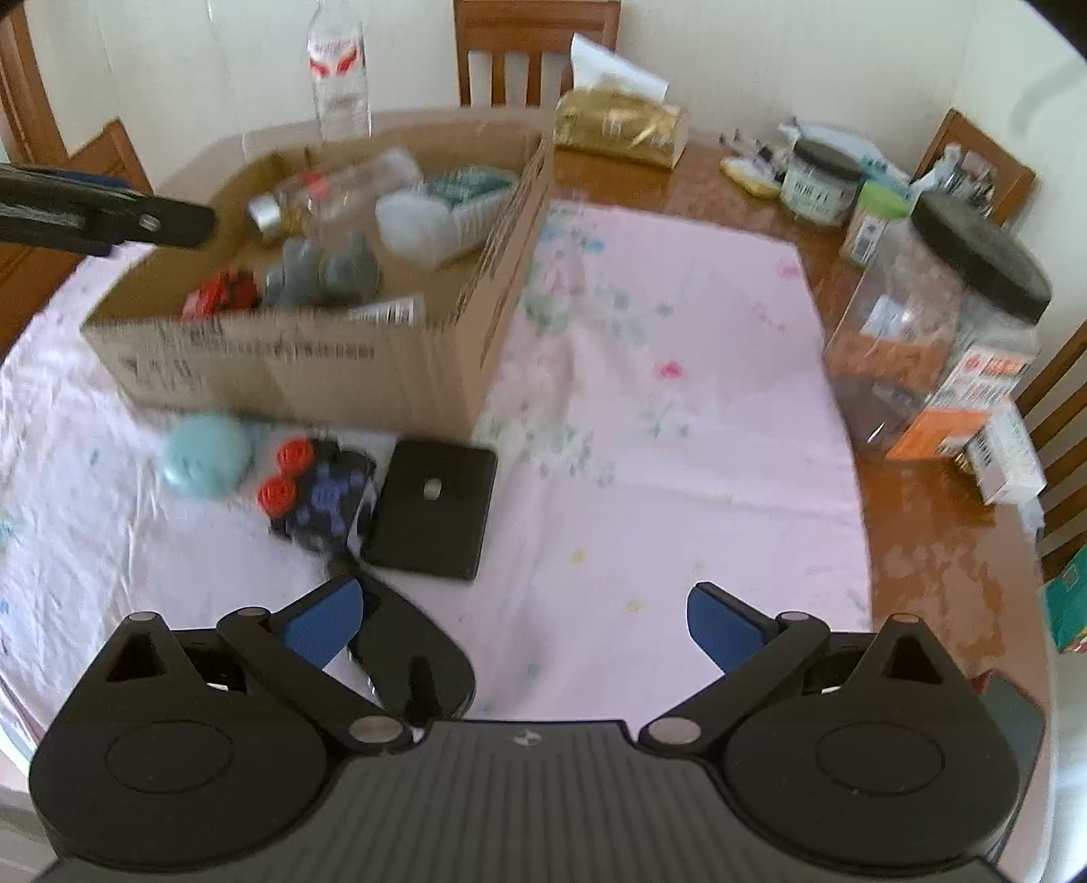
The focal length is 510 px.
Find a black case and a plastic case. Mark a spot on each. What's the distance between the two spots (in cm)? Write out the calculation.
Black case: at (420, 534), depth ≈ 21.4 cm
Plastic case: at (934, 338), depth ≈ 19.5 cm
Difference across the image ≈ 27.7 cm
Depth difference = 21.4 − 19.5 = 1.9 cm
Straight-line distance = √(difference across the image² + depth difference²) = √(27.7² + 1.9²) = 27.8 cm
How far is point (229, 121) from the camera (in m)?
1.085
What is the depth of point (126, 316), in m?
0.244
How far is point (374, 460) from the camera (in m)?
0.246
